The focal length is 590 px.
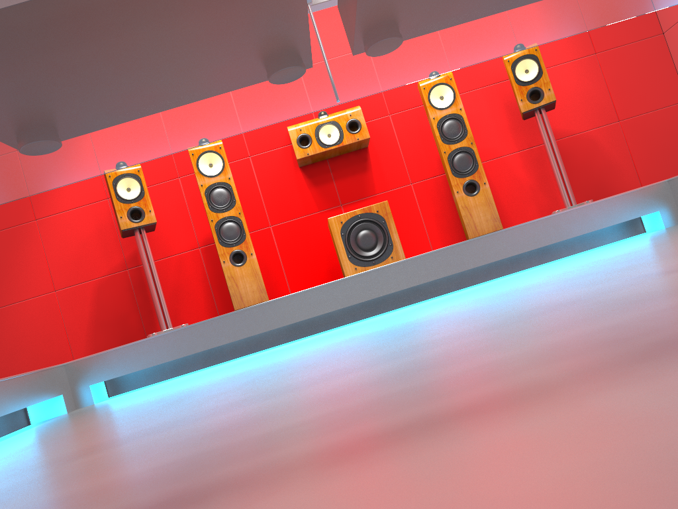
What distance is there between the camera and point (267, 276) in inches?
155

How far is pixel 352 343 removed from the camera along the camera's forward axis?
1995 mm

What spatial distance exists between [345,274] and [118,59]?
2743mm

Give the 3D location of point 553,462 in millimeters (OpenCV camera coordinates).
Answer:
(162, 157, 444)

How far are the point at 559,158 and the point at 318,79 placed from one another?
299cm

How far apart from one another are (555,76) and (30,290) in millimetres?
3852

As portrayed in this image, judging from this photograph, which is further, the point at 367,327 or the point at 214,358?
the point at 214,358

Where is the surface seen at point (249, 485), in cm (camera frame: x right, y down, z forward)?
(-10, 25, 64)

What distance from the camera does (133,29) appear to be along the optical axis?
58cm

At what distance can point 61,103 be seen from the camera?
682 mm

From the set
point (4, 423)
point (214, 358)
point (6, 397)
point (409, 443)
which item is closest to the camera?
point (409, 443)

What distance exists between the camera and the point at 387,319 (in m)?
2.67

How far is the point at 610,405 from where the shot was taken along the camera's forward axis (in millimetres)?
534

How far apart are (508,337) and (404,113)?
3142 mm

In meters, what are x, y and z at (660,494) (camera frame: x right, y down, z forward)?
(0.19, 0.14, 0.35)

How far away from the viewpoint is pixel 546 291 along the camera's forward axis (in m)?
1.76

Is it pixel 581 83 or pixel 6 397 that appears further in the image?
pixel 581 83

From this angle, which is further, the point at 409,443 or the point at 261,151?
the point at 261,151

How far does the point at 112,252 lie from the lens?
12.9ft

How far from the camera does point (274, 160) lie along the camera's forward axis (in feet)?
13.1

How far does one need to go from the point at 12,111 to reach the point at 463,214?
301 cm

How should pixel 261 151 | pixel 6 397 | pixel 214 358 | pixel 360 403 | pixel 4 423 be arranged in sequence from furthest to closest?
pixel 261 151 > pixel 214 358 > pixel 4 423 > pixel 6 397 > pixel 360 403

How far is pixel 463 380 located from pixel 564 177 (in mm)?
2957
